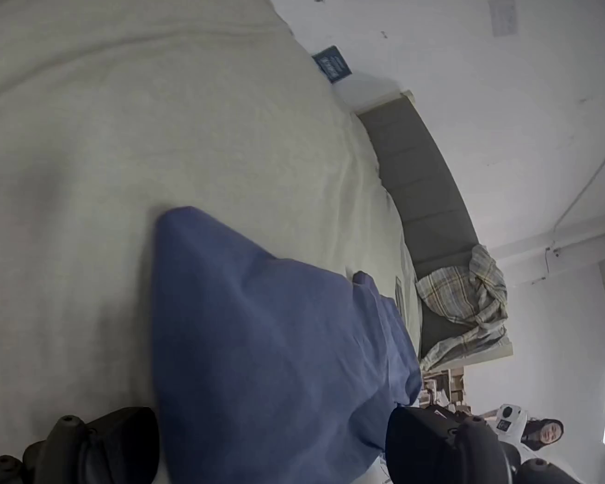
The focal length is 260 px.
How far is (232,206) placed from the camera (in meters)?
0.166

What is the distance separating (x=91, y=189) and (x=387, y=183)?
1045 millimetres

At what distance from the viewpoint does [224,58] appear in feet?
0.705

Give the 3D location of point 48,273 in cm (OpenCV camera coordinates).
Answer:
(-8.3, 0.6, 5.9)

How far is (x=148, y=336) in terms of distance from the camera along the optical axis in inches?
3.55

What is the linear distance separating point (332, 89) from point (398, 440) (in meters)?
1.042

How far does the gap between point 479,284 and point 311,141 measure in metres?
0.688

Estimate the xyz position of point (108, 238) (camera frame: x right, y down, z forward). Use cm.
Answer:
(-7.5, -0.5, 8.5)

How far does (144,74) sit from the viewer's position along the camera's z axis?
11.9cm

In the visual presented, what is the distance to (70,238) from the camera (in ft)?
0.228

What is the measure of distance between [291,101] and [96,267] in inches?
13.99

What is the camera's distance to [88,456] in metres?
0.033

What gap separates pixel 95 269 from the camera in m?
0.076

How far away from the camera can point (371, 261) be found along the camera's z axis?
47.7 centimetres

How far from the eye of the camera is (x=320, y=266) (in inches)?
10.61

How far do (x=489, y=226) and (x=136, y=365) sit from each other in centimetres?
275.3

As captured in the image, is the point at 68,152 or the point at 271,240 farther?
the point at 271,240

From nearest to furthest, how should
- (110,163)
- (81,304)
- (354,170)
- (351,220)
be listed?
(81,304), (110,163), (351,220), (354,170)

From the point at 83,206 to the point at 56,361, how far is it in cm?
5.8

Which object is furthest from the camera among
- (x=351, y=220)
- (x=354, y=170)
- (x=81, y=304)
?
(x=354, y=170)

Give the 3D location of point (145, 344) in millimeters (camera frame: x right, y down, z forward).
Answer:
(-63, 40, 87)

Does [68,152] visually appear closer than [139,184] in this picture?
Yes
